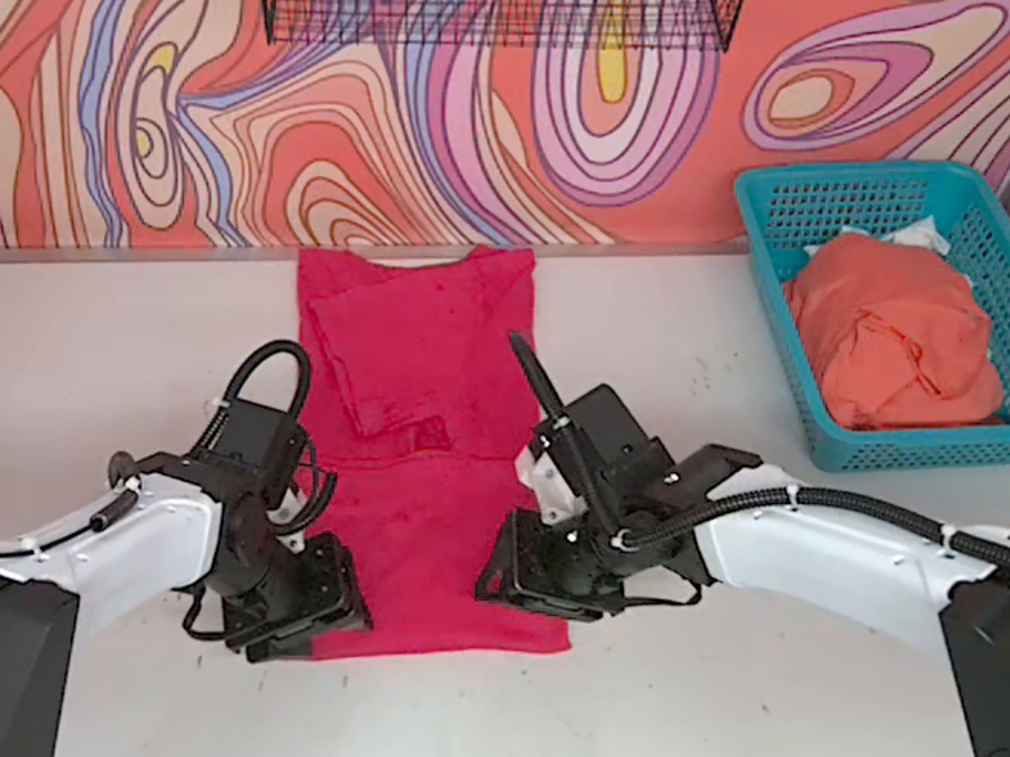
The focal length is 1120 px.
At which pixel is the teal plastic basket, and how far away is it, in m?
(780, 216), 1.206 m
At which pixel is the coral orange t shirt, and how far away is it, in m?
(897, 339), 1.071 m
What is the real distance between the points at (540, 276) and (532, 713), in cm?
49.2
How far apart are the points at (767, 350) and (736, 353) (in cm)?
3.5
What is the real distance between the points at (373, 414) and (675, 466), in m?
0.422
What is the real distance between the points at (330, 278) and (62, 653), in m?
0.741
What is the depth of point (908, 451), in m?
1.018
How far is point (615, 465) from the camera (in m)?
0.747
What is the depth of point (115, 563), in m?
0.584
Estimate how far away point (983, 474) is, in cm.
106.5
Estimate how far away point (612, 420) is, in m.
0.758
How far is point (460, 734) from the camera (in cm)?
89.6
